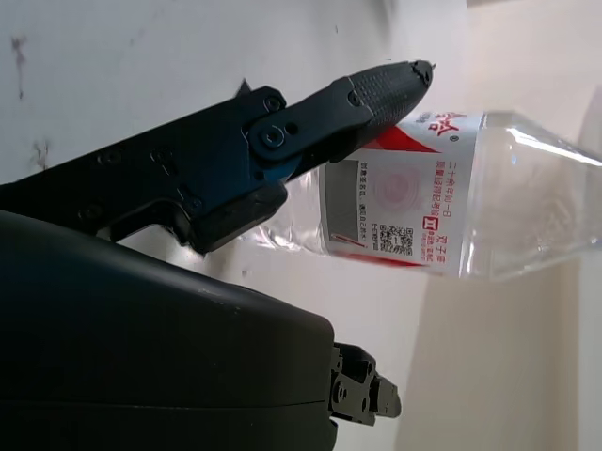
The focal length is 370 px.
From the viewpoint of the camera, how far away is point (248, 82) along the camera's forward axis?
0.610 feet

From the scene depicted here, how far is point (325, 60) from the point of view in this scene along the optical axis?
0.253 m

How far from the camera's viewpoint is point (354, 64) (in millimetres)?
293

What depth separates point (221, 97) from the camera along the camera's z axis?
6.73 inches

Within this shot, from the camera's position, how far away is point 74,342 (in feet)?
0.160

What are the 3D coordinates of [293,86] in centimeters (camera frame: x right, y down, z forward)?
(-0.9, -8.4, 22.2)

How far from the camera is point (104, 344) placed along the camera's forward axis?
51 mm

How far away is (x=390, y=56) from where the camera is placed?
0.369 m

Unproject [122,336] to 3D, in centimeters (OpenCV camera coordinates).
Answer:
(-2.7, 1.6, 5.3)

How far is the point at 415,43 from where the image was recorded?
436 mm

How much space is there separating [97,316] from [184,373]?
0.017 metres

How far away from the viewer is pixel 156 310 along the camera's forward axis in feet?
0.184

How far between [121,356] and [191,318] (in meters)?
0.011

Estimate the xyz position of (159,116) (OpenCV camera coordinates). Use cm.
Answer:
(-5.8, -4.3, 14.4)
